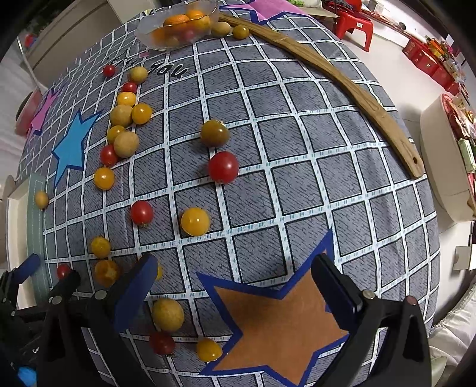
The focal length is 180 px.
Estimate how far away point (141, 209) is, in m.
0.128
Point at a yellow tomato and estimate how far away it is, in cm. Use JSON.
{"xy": [195, 222], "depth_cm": 12.2}
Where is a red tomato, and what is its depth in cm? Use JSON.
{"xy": [223, 167], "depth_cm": 12.4}
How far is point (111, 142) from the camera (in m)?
0.143
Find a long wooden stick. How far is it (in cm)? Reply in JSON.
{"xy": [342, 83], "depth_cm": 13.6}
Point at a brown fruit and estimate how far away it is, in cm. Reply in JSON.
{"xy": [167, 315], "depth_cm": 10.7}
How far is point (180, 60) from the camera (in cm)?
17.0
